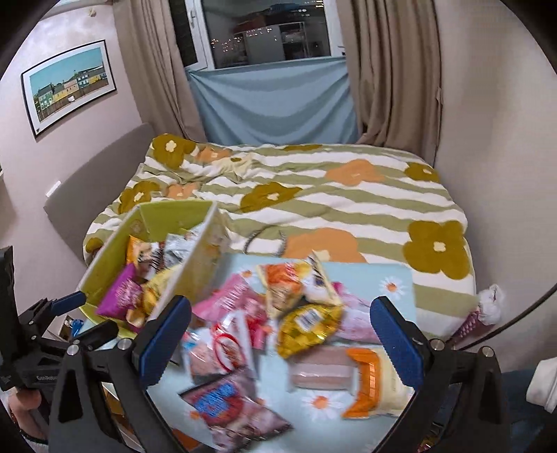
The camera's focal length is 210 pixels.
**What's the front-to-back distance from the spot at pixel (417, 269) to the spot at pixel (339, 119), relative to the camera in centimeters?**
75.3 centimeters

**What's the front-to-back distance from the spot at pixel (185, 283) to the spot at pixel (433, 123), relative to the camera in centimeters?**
60.5 centimeters

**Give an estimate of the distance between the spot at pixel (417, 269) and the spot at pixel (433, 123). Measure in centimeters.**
102.0 centimeters

